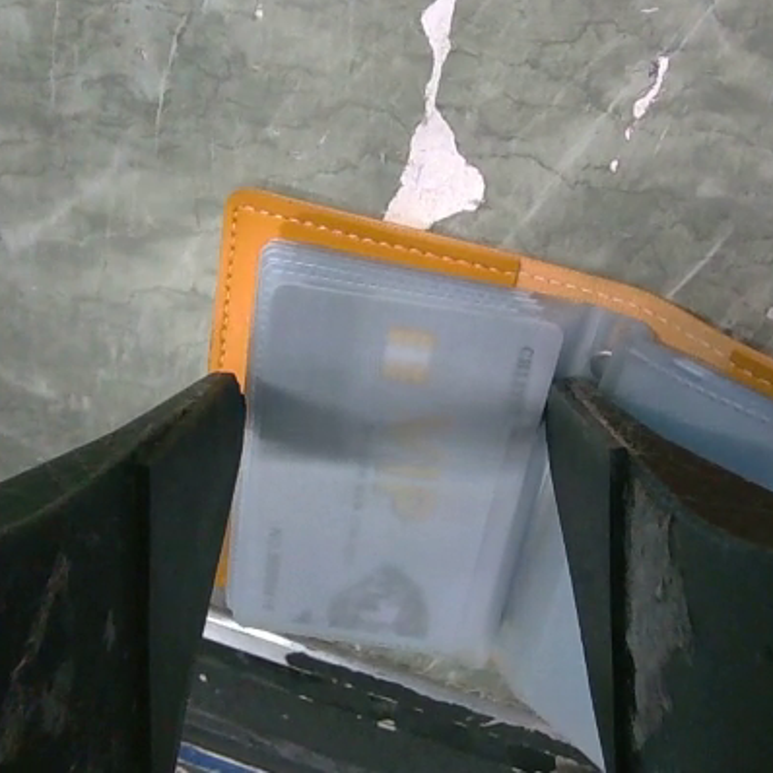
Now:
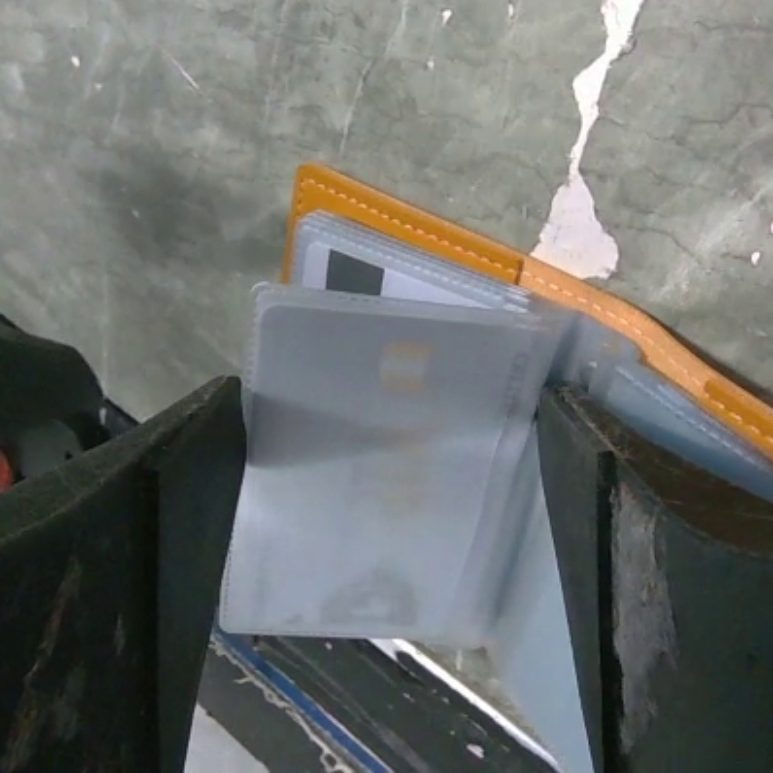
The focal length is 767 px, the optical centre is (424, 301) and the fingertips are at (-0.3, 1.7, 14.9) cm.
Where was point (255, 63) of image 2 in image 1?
[29, 33]
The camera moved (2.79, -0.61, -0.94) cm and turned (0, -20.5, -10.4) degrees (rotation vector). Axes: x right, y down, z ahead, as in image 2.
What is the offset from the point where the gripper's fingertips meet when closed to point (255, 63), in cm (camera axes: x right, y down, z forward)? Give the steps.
Match in image 1: (29, 33)
Lens distortion: small
With the camera's turn undone = (29, 33) rotated by (0, 20.5, 10.4) degrees = (380, 21)
Parallax in x = 380 - 255 = 125 px
Pixels from centre = 380 - 424 = -44 px
Depth = (focal length · move right - pixels from centre · move ahead) / parallax = (767 · 2.79 - (-44) · (-0.94)) / 125 = (2139.93 - 41.36) / 125 = 2098.57 / 125 = 16.8 cm
Right of the camera = (x - centre x) · depth / focal length = (255 - 424) · 16.8 / 767 = -3.7 cm
Down from the camera = (y - centre y) · depth / focal length = (63 - 301) · 16.8 / 767 = -5.2 cm
From the fingertips = (right, down, depth) - fingertips = (-3.7, -5.2, 16.8) - (-0.3, 1.7, 14.9) = (-3.4, -6.9, 1.9) cm
Between the fingers? no
